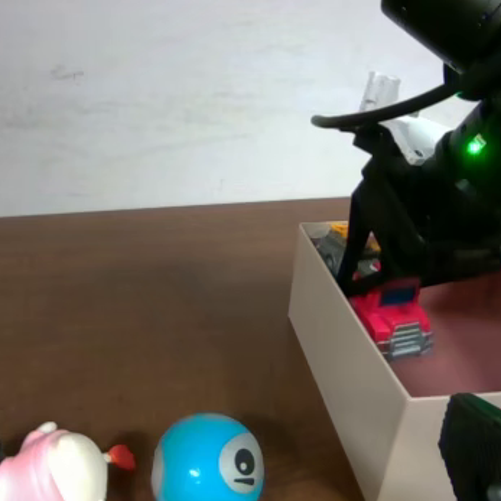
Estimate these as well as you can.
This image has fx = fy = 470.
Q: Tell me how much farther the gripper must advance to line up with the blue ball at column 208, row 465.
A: The along-axis distance from the fingertips to the blue ball at column 208, row 465 works out to 8.7cm.
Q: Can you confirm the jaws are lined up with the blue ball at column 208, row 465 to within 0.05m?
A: No.
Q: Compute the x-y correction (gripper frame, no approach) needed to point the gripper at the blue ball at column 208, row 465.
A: Aligning the claw with the blue ball at column 208, row 465 in the tool frame takes 0.7cm left and 11.8cm down.
